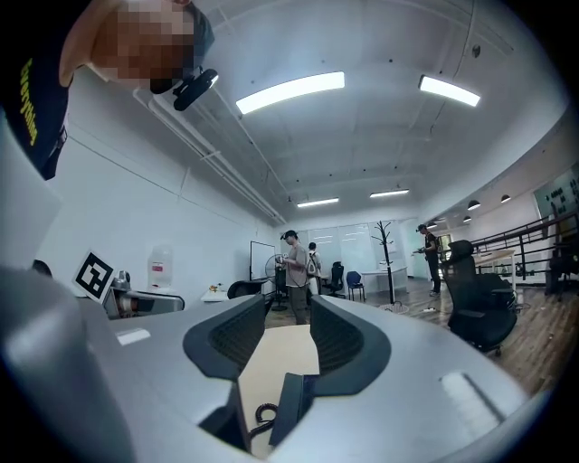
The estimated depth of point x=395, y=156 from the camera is 2.94 m.
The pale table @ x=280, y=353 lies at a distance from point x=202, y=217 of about 2.32 m.
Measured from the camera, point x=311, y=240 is 4.73 m away.
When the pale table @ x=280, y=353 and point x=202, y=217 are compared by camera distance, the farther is point x=202, y=217.
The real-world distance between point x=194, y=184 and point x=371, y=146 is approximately 3.87 m.
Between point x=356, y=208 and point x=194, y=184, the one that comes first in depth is point x=194, y=184.
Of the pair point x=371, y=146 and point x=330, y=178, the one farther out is point x=330, y=178.
